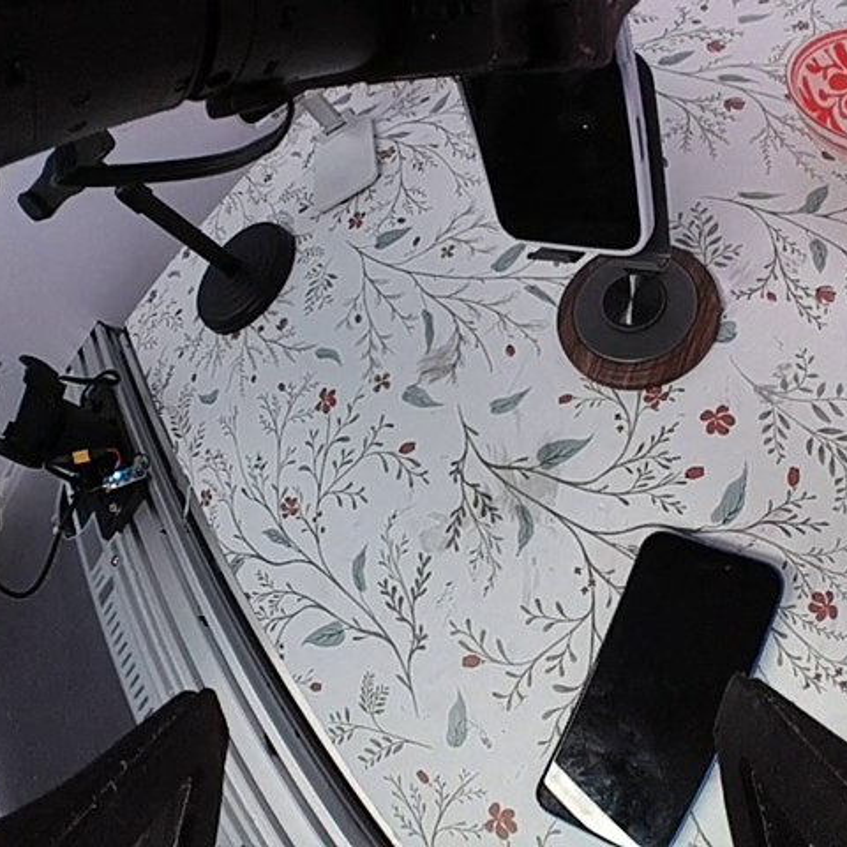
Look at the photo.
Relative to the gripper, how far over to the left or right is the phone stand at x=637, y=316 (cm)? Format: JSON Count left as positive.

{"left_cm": -9.4}

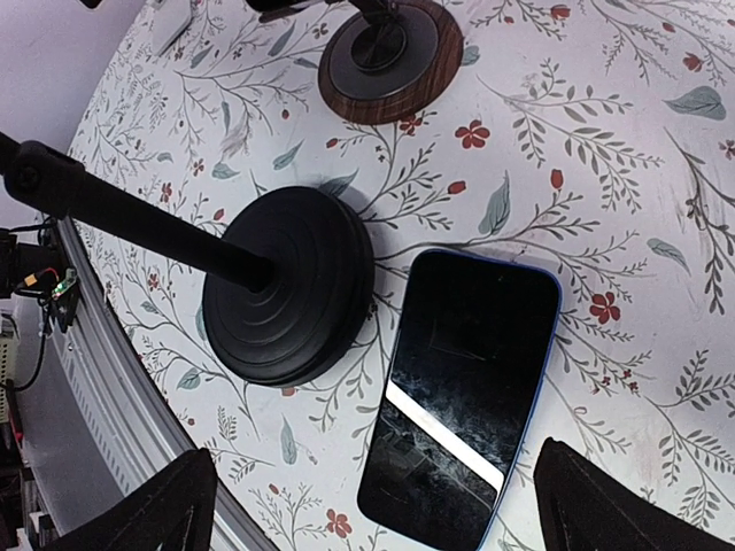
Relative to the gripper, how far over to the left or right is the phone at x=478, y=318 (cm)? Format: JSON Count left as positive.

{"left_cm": -4.7}

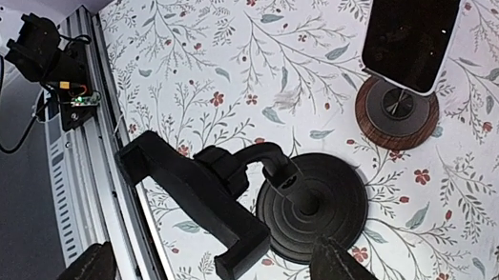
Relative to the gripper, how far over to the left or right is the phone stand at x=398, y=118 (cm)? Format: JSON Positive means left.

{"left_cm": -19.2}

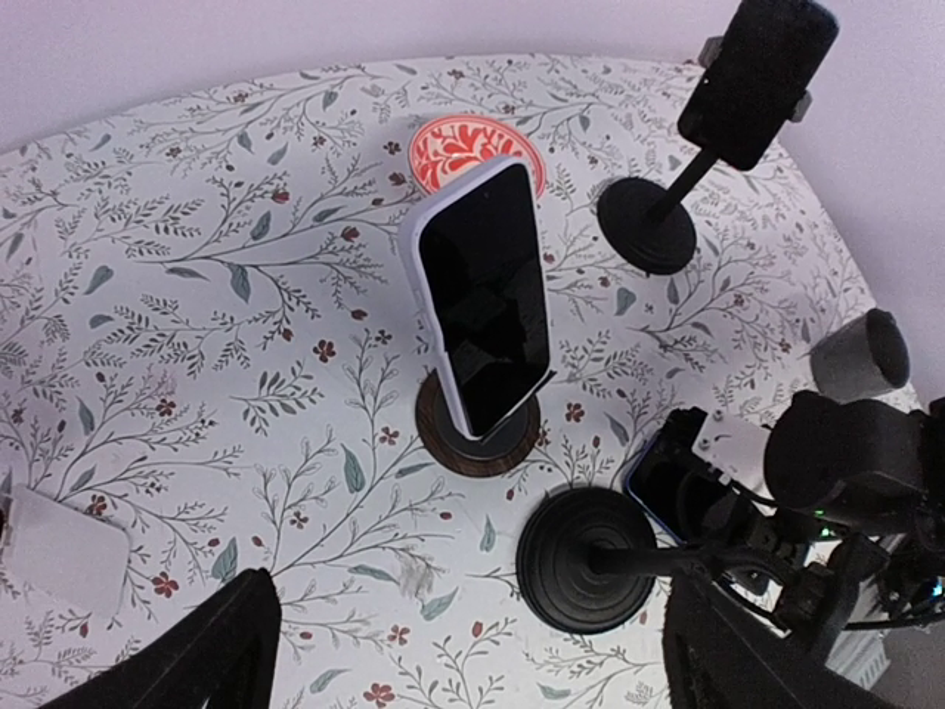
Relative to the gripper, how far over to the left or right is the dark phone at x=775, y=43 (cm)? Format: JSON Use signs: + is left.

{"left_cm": -21.0}

